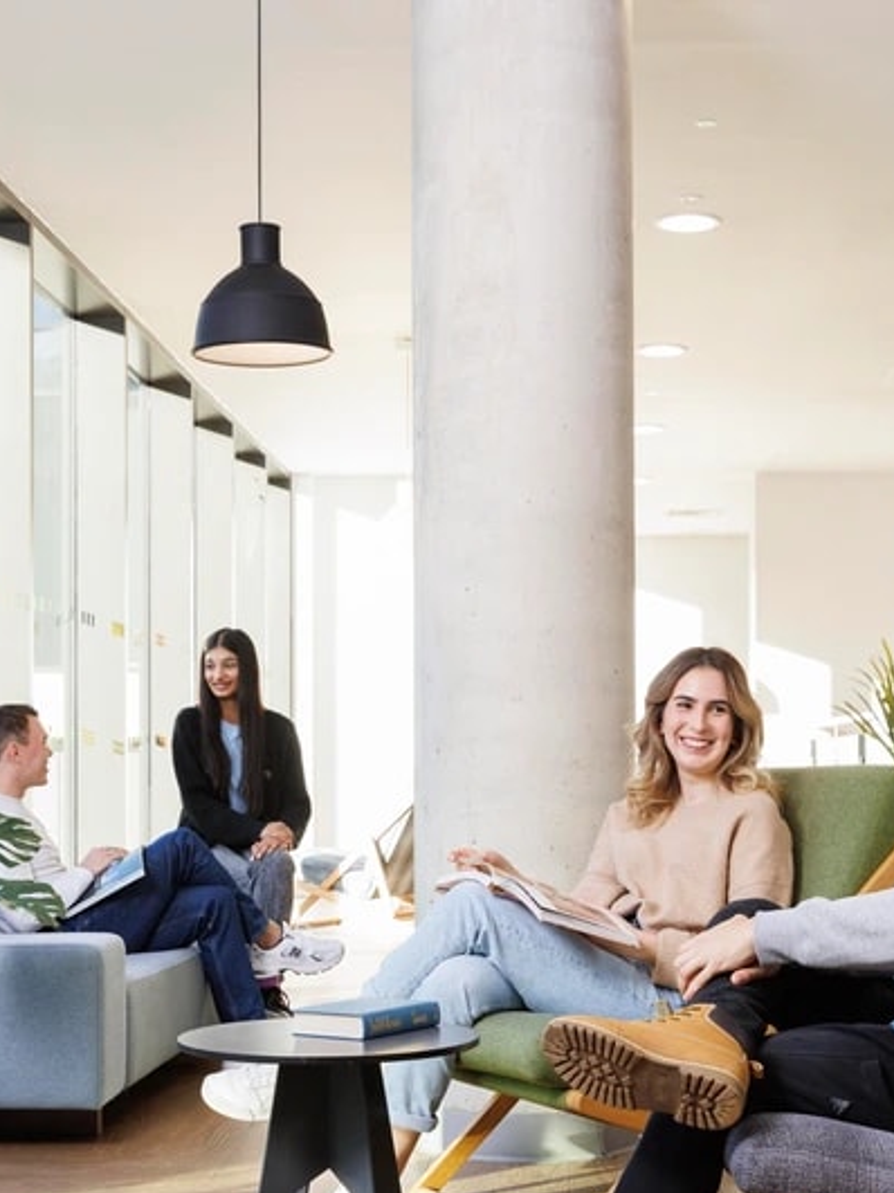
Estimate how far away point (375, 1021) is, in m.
3.217
